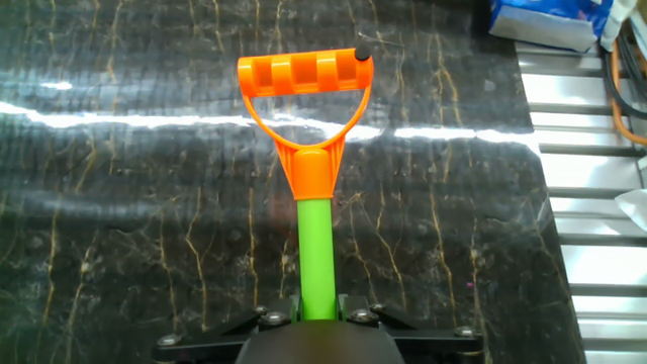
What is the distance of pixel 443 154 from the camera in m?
0.385

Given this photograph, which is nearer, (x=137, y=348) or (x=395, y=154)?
(x=137, y=348)

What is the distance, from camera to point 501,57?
425 millimetres

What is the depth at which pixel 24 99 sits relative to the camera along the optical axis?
1.254ft

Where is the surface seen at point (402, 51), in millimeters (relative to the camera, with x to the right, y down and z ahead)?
(70, -117, 421)

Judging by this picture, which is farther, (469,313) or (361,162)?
(361,162)

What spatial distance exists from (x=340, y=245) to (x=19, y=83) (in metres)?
0.303

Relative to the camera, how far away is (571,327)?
0.339 m

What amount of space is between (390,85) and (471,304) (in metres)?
0.195

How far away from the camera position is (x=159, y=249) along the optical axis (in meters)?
0.343

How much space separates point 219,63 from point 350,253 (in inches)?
7.99

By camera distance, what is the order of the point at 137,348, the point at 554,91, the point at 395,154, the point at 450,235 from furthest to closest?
the point at 554,91 → the point at 395,154 → the point at 450,235 → the point at 137,348

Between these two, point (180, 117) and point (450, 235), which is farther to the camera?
point (180, 117)

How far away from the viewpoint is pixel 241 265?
0.342 meters

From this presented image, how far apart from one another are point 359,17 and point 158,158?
0.735 feet

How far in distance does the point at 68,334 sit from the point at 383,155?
0.880 feet

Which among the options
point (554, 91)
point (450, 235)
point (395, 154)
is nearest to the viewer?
point (450, 235)

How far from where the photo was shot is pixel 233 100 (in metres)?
0.392

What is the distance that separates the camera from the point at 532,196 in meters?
0.375

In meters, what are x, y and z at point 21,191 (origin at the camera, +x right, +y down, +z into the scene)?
(-0.235, 0.011, 0.354)

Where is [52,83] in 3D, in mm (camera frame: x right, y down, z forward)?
(-233, -80, 389)

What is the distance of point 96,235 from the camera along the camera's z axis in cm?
34.5

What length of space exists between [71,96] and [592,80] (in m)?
0.460
